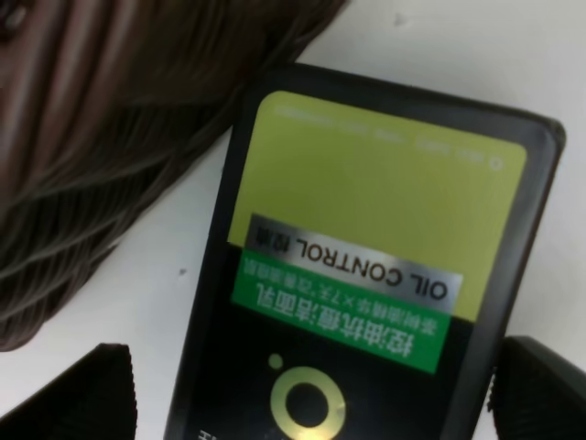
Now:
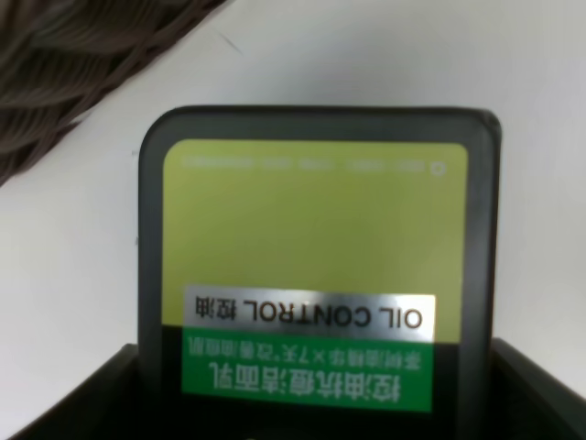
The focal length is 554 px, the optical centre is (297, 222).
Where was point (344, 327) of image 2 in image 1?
moved
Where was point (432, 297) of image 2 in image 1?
moved
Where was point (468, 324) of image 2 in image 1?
moved
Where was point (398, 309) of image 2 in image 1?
moved
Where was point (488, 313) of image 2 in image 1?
on the gripper
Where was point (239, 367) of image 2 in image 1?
moved
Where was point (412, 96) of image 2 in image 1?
hidden
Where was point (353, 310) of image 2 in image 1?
moved
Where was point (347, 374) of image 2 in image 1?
moved
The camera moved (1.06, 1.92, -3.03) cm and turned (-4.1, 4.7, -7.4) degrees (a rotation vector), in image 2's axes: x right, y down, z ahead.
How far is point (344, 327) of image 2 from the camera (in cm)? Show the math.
In image 1: it moved, so can't triangulate
Depth ≈ 9.2 cm
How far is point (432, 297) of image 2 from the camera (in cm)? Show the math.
In image 1: it moved, so can't triangulate
Depth ≈ 9.1 cm
